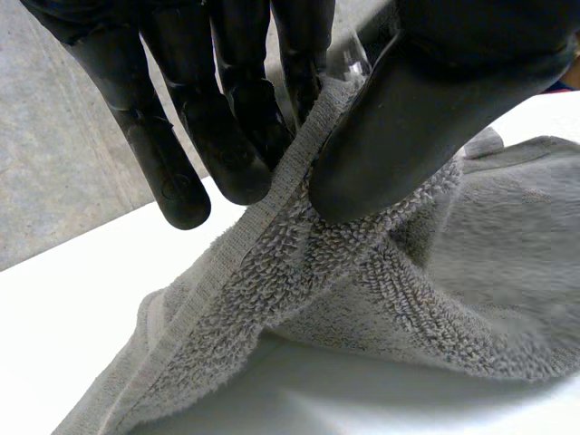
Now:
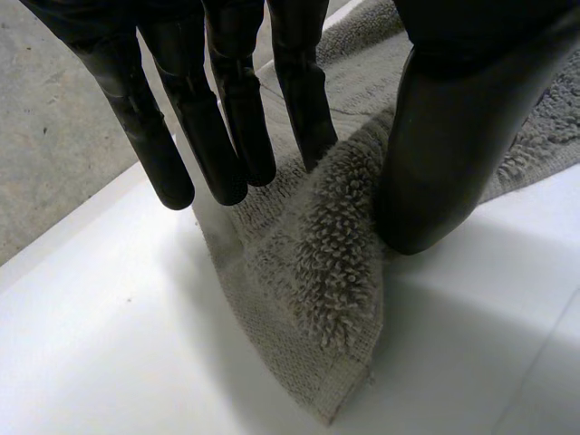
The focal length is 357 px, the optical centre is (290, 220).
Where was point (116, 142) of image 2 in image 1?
[37, 230]
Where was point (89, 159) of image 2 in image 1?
[6, 241]
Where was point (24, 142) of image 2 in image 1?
out of view
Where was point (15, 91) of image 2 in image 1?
out of view
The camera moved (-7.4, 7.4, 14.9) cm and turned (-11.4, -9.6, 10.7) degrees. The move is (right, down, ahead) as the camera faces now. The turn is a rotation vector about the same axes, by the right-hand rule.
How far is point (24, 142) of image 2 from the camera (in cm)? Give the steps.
Match in image 1: out of view, so can't triangulate
Depth by eye ~ 44.8 cm
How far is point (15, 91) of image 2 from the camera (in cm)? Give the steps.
Match in image 1: out of view, so can't triangulate
Depth by eye ~ 43.4 cm
